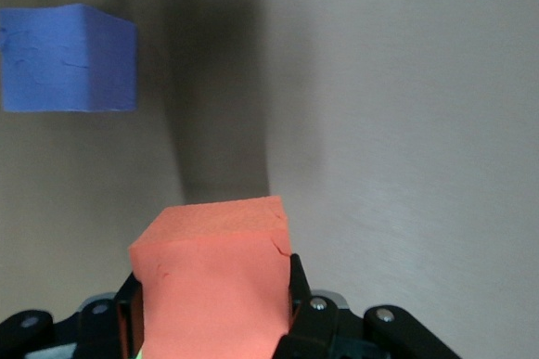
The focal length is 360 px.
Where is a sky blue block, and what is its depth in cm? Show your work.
Position in the image: (70, 57)
Edge pixels: (66, 6), (67, 110)
Size in pixels = √((67 - 66)² + (110 - 6)²) = 104 px
Physical size ≈ 6.0 cm
Distance from the camera = focal length × physical size / size in pixels = 360 × 6.0 / 104 = 20.8 cm
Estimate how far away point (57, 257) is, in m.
0.287
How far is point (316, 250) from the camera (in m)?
0.248
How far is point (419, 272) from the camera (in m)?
0.236
